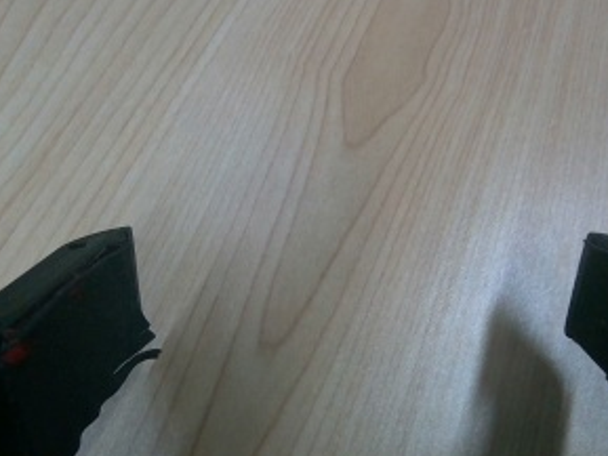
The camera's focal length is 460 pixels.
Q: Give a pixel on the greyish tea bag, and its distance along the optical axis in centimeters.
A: This image doesn't seem to have a greyish tea bag in it.
Q: Pixel (158, 291) and pixel (594, 429): distance?
A: Roughly 10.1 cm.
Q: Pixel (386, 450) is how far from the camera?
A: 9.4 cm, roughly.
